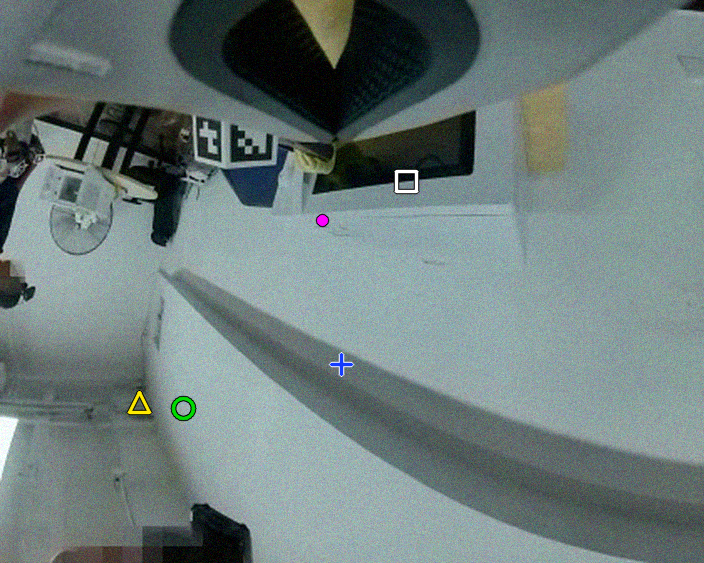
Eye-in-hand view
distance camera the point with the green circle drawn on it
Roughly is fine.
Approx. 151 cm.
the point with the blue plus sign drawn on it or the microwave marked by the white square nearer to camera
The microwave marked by the white square.
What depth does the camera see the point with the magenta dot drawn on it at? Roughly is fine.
Approx. 43 cm.
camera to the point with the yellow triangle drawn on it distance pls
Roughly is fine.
Approx. 238 cm.
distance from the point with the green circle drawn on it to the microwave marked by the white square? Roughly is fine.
Approx. 204 cm.
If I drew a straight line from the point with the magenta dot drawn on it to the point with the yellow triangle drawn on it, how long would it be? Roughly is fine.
Approx. 356 cm.
